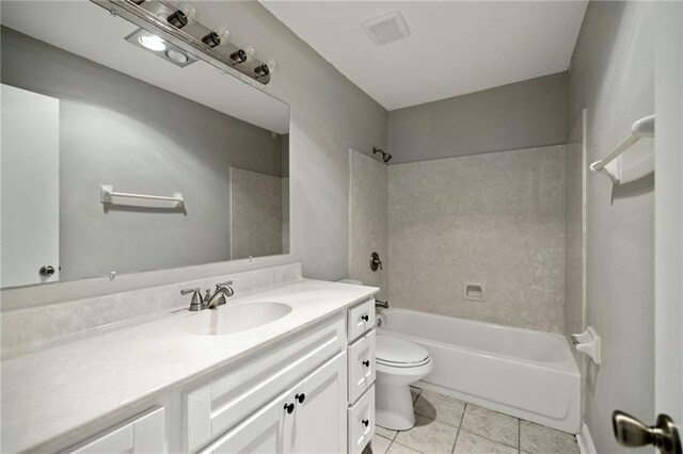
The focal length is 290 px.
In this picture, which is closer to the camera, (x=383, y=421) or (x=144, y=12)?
(x=144, y=12)

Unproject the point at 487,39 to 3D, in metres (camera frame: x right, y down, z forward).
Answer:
(0.95, -1.22, 1.90)

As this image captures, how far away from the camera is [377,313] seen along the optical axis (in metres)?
2.72

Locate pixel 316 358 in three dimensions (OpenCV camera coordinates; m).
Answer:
(-0.09, 0.49, 1.09)

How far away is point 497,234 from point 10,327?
2845mm

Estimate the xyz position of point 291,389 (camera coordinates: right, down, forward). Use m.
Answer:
(-0.16, 0.54, 0.97)

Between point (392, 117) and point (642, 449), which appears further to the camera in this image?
point (392, 117)

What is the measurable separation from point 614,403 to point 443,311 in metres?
1.64

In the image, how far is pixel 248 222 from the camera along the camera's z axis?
1.54 m

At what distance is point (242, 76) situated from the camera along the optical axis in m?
1.50

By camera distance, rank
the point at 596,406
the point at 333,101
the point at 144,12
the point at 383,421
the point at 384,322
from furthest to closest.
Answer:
the point at 384,322, the point at 333,101, the point at 383,421, the point at 596,406, the point at 144,12

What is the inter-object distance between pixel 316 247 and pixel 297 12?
142 cm

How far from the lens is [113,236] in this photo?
101cm

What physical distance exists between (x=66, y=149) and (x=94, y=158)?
0.07 metres

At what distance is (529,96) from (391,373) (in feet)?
7.97

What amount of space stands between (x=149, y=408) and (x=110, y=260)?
24.4 inches

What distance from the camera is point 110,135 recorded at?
102cm

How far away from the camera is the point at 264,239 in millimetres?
1619

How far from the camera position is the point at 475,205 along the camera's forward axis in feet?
8.57

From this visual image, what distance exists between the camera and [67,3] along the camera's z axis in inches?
36.8

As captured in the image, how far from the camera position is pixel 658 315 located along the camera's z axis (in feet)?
1.48

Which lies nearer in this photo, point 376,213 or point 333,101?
point 333,101

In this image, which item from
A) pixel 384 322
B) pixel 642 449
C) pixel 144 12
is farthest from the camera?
pixel 384 322
